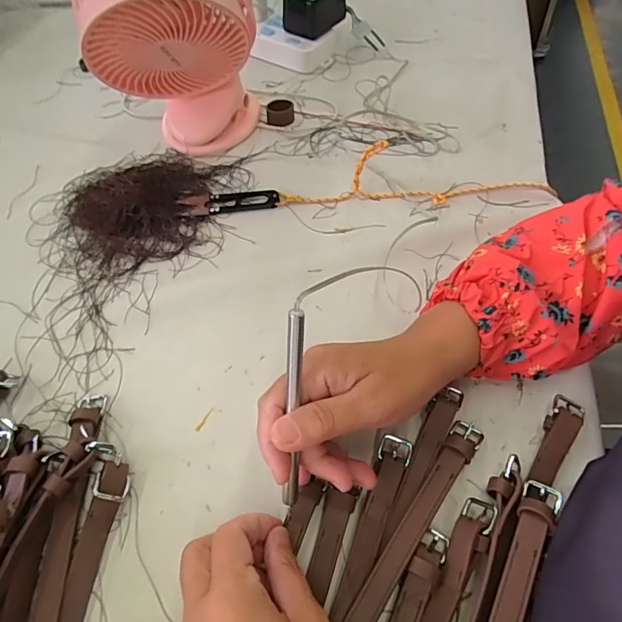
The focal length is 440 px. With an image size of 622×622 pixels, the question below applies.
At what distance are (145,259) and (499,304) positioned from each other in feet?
0.987

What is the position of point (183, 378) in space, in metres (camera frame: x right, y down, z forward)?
(-0.100, 0.053, 0.345)

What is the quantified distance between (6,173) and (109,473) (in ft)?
1.137

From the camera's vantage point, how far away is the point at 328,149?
1.525 ft

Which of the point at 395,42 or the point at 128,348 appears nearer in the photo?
the point at 128,348

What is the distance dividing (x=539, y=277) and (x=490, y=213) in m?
0.141

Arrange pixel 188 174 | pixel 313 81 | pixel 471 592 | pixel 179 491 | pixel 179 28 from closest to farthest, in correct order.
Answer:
pixel 471 592 < pixel 179 491 < pixel 179 28 < pixel 188 174 < pixel 313 81

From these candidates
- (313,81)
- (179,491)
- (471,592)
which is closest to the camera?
(471,592)

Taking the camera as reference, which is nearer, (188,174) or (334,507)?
(334,507)

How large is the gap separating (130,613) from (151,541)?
0.039m

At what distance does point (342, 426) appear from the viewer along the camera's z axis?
0.242 m

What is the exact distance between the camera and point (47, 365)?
1.144 feet

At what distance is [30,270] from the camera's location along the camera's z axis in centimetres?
39.7

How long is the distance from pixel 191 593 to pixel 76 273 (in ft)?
0.947

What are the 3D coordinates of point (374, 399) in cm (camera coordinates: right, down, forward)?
(3.6, 5.0, 24.9)

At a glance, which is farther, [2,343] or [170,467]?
[2,343]

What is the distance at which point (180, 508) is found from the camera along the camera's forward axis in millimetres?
295

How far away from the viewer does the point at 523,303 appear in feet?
0.934

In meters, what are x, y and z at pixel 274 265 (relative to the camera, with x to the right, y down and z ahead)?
(-0.032, -0.041, 0.394)

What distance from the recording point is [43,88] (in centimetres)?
52.3

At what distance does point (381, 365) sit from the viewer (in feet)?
0.854

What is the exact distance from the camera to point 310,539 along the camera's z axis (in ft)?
0.900

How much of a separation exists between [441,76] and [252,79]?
0.808 ft
